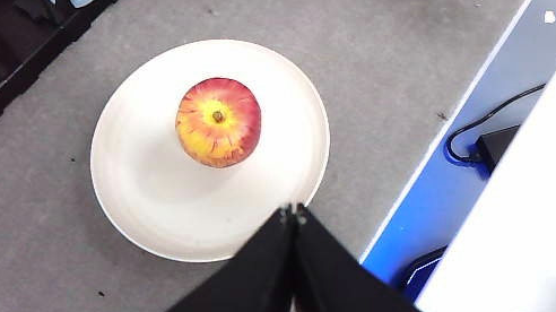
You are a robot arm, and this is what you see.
The width across the apple works out to 6.8 centimeters.
The estimated depth of the plate at 187,211 from the camera is 43.1 centimeters.
